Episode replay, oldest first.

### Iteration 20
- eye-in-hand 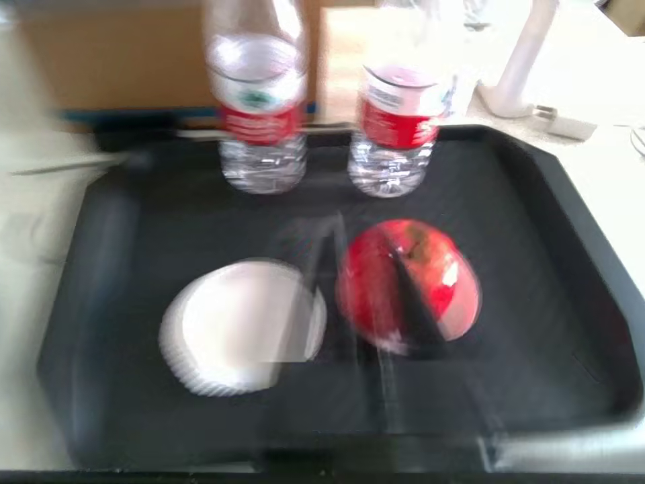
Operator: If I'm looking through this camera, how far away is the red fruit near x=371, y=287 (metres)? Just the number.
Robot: 0.311

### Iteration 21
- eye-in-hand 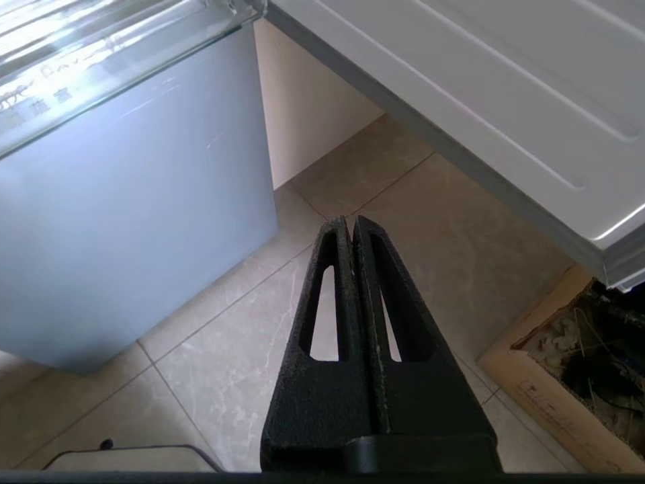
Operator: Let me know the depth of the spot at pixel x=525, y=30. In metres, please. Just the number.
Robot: 0.290
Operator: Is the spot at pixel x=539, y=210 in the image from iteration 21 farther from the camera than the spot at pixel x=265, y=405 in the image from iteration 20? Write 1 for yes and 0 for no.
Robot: 1

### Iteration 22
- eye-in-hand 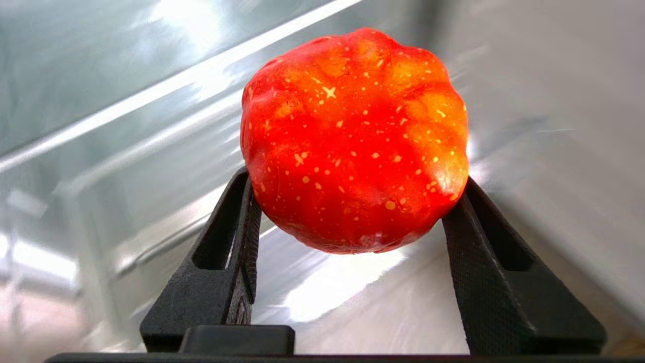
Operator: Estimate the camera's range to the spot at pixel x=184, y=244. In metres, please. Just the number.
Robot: 0.476
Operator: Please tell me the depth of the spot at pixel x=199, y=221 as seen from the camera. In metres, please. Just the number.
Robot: 0.472
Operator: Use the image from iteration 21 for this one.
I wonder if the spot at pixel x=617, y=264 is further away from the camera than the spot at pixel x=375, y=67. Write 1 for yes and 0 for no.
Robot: 0

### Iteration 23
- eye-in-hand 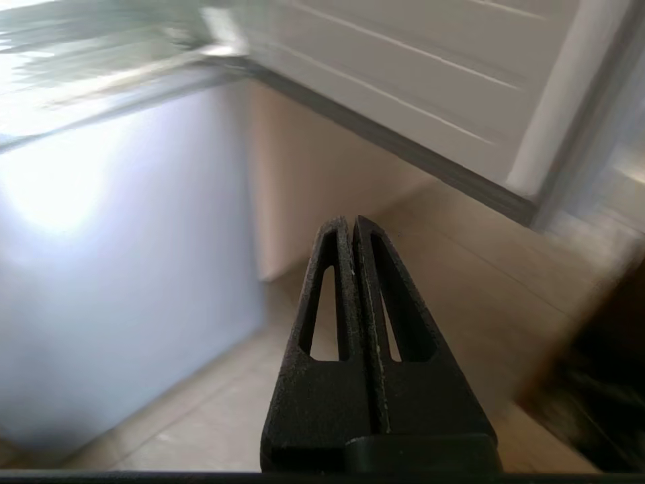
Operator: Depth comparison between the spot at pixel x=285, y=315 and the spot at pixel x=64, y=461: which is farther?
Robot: spot at pixel x=285, y=315
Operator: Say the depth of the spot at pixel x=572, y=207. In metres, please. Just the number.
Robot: 0.412
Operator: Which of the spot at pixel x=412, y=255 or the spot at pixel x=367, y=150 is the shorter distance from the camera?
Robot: spot at pixel x=367, y=150

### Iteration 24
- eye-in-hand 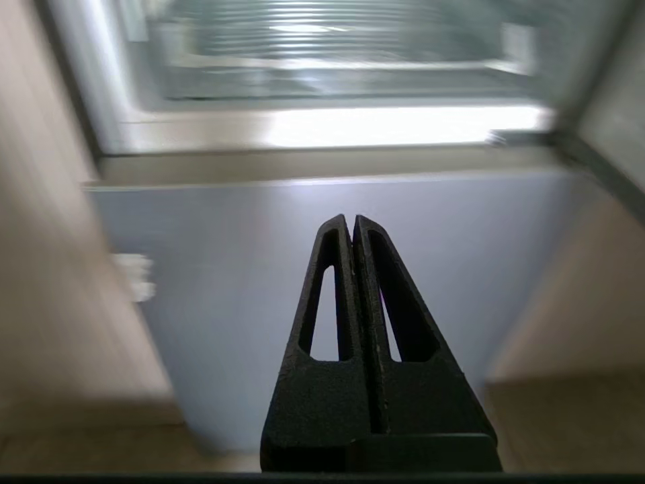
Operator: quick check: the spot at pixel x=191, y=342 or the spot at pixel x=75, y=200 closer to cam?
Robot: spot at pixel x=75, y=200
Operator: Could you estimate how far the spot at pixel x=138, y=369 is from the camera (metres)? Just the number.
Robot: 0.879
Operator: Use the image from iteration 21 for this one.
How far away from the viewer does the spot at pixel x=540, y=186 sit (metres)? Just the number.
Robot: 0.365
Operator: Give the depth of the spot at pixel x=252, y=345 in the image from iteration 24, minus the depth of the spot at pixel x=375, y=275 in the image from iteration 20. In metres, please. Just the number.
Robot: 0.415
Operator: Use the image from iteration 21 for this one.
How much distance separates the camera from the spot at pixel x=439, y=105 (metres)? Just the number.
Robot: 0.387
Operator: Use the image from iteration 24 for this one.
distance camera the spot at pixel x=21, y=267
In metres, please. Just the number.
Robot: 0.643
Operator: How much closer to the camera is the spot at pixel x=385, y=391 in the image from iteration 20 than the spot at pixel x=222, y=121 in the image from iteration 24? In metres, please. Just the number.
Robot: 0.199
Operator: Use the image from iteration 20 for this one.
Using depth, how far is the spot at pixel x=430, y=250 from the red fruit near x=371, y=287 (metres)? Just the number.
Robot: 0.049
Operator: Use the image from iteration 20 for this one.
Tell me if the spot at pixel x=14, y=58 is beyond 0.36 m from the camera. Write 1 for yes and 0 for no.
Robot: 1
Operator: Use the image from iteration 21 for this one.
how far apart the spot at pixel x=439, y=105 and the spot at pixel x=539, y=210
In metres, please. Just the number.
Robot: 0.127
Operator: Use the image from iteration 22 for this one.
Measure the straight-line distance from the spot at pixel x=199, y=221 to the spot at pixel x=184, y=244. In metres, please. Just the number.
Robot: 0.042
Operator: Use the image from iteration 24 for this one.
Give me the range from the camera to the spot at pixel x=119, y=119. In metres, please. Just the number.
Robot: 0.494
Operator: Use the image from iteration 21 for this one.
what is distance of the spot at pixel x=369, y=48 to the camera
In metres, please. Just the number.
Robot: 0.402
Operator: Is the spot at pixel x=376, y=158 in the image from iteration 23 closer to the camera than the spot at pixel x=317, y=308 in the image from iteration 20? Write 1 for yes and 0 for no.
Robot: 0
